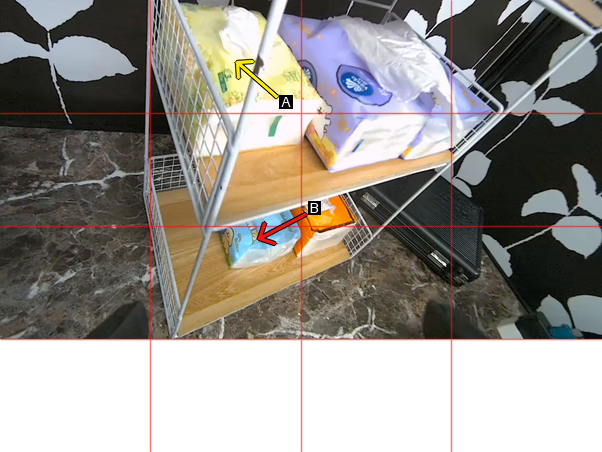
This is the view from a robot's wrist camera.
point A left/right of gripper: left
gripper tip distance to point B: 29.2 cm
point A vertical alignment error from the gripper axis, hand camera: 6.0 cm up
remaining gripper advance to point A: 13.0 cm
